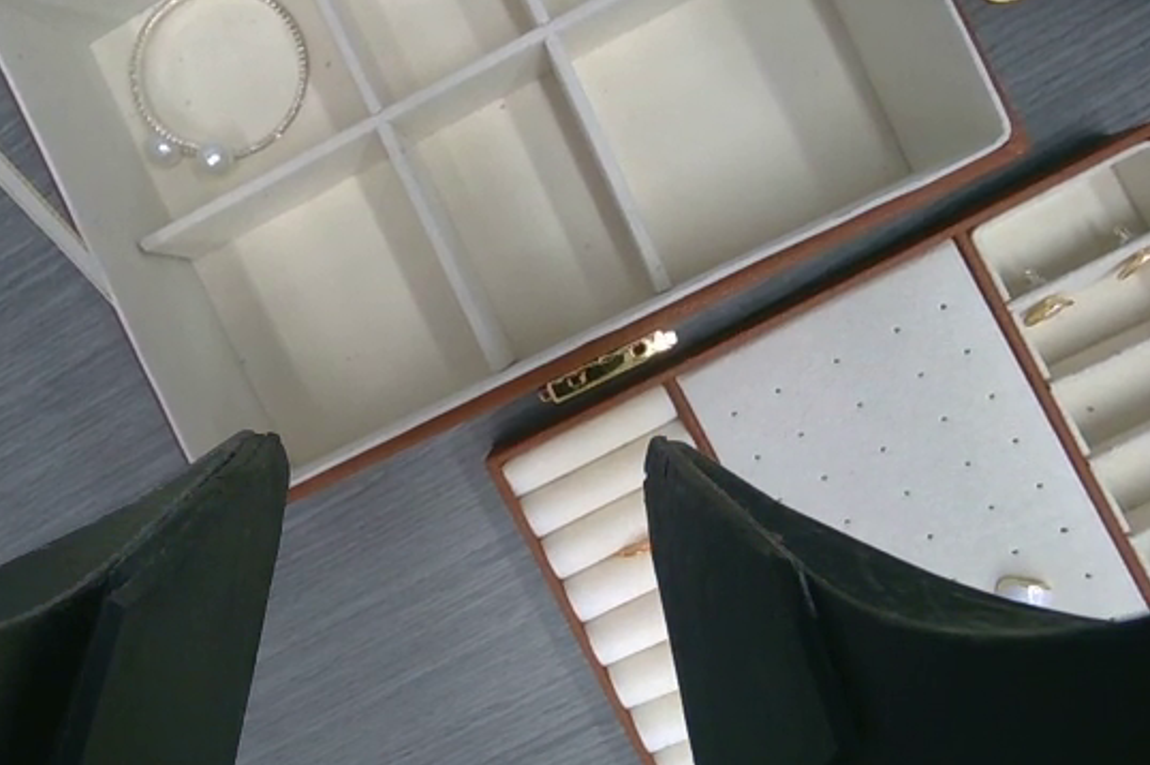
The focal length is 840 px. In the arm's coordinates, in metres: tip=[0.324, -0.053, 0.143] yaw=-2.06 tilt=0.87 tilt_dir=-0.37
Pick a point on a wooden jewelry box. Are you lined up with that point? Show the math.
Wooden jewelry box: at (956, 409)
Spot straight below the gripper: (502, 415)
Offset right in the image ≈ 0.127 m
Offset up in the image ≈ 0.000 m
Image right, in the arm's axes = (cos(yaw), sin(yaw)) = (cos(-2.06), sin(-2.06)) = (-0.470, -0.883)
Image up, in the arm's axes = (-sin(yaw), cos(yaw)) = (0.883, -0.470)
Move = offset right × image right + offset up × image up = 0.127 × (-0.470, -0.883) + 0.000 × (0.883, -0.470) = (-0.060, -0.112) m
New position = tip + move = (0.324, -0.053) + (-0.060, -0.112) = (0.264, -0.165) m
Length of the move = √((-0.060)² + (-0.112)²) = 0.127 m
Lined up (within 0.02 m)? 0.127 ≥ 0.02, so no
